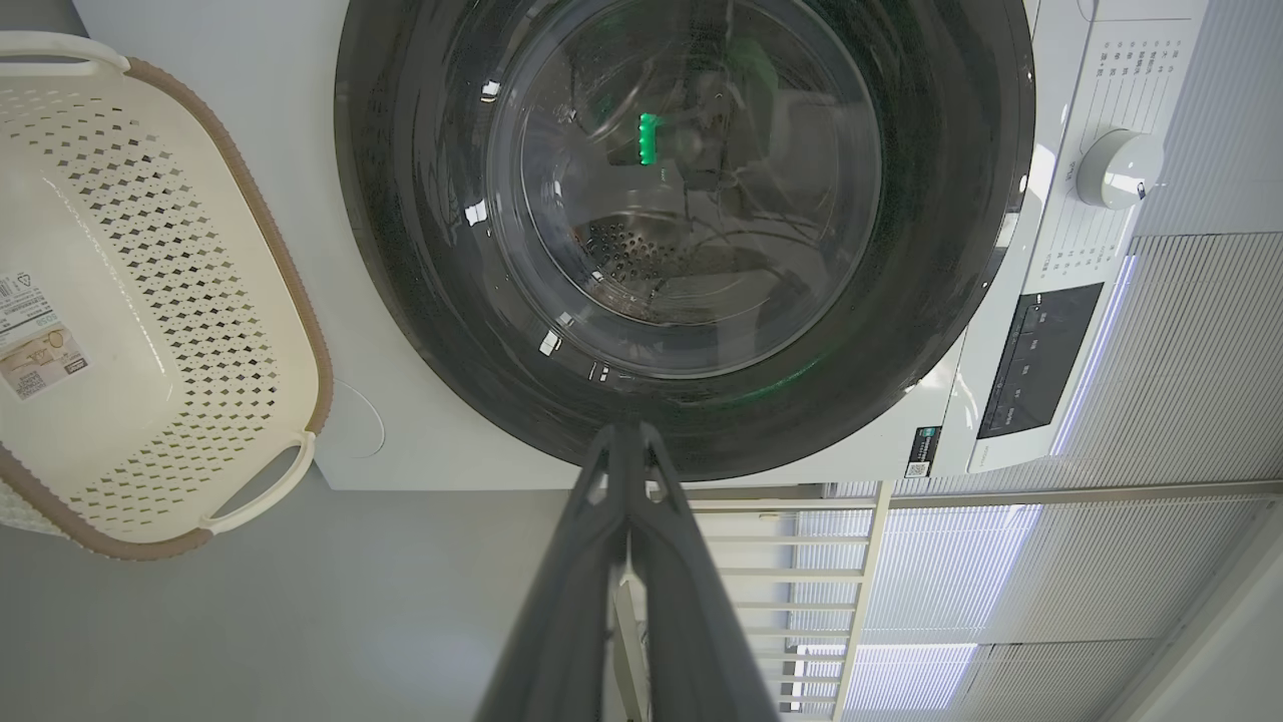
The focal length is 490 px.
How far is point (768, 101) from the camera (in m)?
0.347
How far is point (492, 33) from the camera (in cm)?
29.6
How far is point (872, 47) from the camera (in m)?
0.295
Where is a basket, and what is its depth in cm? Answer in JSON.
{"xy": [166, 362], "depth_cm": 40.0}
